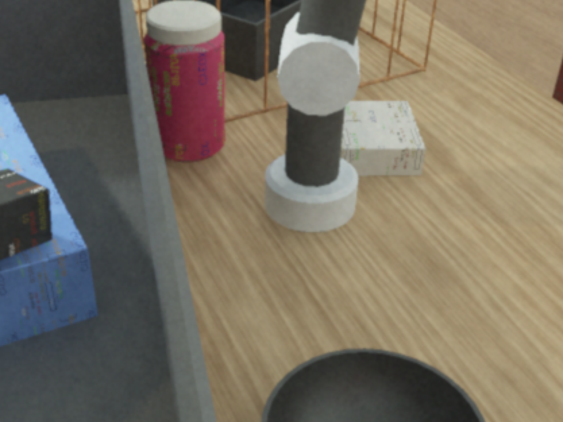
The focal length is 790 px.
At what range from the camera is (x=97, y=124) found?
723 mm

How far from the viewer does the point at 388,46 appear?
878 millimetres

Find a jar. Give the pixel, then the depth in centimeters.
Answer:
[186,78], 62.9 centimeters

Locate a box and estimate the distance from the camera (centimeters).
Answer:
(382, 139), 67.0 centimeters

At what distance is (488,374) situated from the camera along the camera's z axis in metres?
0.495

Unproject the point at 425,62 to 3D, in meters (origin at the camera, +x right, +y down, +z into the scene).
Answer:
(0.151, -0.155, 0.832)

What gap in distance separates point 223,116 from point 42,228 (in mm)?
241

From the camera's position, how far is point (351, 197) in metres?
0.602

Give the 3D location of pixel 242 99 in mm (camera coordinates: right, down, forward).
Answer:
(-38, -110, 778)

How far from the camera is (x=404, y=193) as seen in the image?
0.654 meters

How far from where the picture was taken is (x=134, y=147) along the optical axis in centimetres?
69.3

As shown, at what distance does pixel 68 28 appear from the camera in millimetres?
721

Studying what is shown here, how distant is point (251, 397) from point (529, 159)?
14.40 inches

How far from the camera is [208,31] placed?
0.618 m
